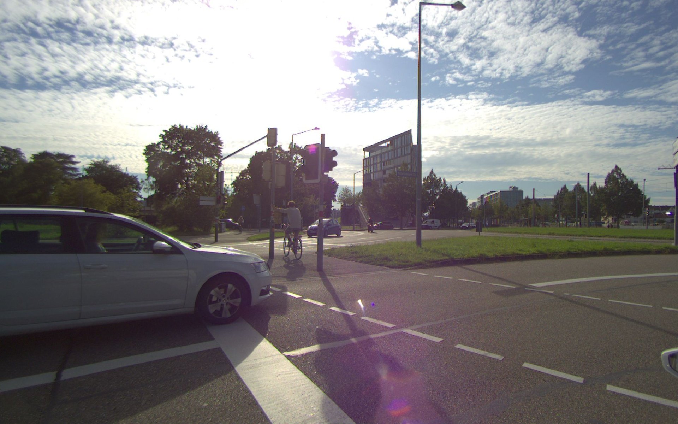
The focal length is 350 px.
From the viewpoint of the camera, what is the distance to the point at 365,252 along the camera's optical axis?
11512 millimetres

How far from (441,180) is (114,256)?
76329 mm

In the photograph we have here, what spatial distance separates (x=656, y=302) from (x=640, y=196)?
95934 millimetres

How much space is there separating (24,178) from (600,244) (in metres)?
91.5

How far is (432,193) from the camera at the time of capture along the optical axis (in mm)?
74298

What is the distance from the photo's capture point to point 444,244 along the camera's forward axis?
13.4 m

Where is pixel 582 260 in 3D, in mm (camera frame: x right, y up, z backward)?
(7728, -1410, -11167)

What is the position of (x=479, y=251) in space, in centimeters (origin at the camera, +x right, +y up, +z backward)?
(457, -119, -1158)

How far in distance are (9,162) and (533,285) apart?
96.2 meters

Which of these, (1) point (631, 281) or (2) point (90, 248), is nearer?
(2) point (90, 248)

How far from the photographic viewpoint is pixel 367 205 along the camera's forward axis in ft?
218

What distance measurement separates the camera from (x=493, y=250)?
38.9 feet

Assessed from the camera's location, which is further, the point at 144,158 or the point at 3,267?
the point at 144,158

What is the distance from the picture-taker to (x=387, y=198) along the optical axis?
69.8 metres

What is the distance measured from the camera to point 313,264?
9.64 meters

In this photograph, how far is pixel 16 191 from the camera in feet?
213

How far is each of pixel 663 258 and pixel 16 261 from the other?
54.1ft

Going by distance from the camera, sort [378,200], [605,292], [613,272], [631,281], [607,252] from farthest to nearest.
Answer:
1. [378,200]
2. [607,252]
3. [613,272]
4. [631,281]
5. [605,292]

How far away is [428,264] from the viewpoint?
9.92 meters

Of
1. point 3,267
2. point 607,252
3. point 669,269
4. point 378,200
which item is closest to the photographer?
point 3,267

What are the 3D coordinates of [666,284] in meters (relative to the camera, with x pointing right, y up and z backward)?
(6.95, -1.44, -7.44)

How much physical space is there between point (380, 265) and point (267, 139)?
1168 cm

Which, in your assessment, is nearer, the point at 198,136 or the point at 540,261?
the point at 540,261
